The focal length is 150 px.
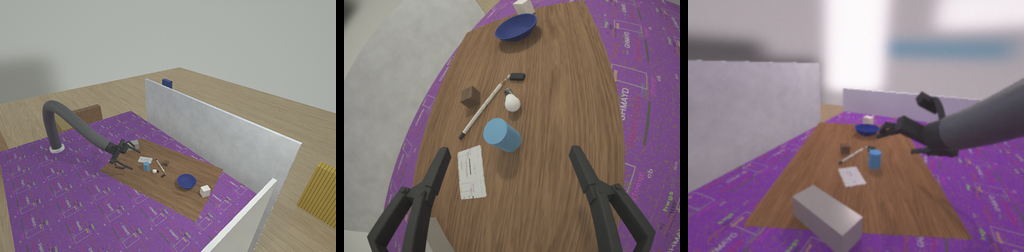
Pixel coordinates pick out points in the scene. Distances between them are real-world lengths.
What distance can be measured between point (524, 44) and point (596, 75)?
0.17 meters

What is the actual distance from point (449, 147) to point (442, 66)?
48.9 centimetres

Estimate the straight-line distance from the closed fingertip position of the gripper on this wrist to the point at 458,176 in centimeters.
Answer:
16.9

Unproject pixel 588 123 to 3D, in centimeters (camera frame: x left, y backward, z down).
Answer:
(-10.2, -18.3, -0.3)

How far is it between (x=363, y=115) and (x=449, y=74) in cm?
39.2

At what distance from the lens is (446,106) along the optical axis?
0.33m

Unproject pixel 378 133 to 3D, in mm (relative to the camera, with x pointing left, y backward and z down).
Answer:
(535, -434, 33)

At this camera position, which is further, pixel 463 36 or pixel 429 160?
pixel 463 36

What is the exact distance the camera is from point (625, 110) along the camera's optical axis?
0.16 metres

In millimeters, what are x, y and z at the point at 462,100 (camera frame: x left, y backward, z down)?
(93, -267, -47)

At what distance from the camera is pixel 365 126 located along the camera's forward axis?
377 millimetres

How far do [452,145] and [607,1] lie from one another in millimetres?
532

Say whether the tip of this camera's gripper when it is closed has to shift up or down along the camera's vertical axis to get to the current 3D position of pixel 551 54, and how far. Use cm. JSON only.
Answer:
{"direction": "up", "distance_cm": 15.5}

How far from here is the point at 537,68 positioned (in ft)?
0.84

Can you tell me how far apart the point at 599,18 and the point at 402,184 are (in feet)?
2.15

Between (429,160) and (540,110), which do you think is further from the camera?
(429,160)

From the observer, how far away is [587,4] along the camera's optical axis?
0.895ft

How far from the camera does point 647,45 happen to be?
17.0 cm

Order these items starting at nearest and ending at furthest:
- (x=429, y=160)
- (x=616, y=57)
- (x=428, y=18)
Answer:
(x=616, y=57) → (x=429, y=160) → (x=428, y=18)

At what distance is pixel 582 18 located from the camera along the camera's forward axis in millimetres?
257

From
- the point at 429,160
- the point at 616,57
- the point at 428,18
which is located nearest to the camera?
the point at 616,57

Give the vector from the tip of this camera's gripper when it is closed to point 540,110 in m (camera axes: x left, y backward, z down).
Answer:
(-0.045, -0.102, -0.044)

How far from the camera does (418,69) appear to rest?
0.51 metres

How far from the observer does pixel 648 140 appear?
137mm

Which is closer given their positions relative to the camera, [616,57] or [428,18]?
[616,57]

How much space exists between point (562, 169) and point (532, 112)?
97 mm

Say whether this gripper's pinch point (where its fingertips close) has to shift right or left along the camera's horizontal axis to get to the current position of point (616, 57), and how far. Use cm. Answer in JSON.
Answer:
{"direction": "right", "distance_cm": 18.1}
